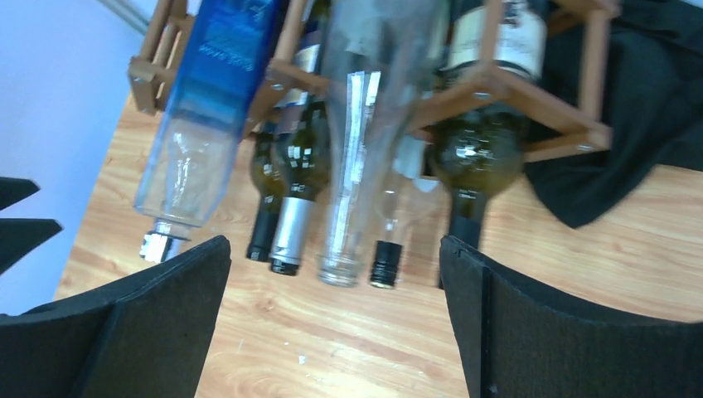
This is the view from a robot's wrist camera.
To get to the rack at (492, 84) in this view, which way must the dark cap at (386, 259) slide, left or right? right
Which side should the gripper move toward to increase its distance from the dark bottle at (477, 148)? left
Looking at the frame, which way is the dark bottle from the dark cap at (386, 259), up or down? up
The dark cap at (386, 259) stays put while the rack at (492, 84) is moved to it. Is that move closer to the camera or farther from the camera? farther
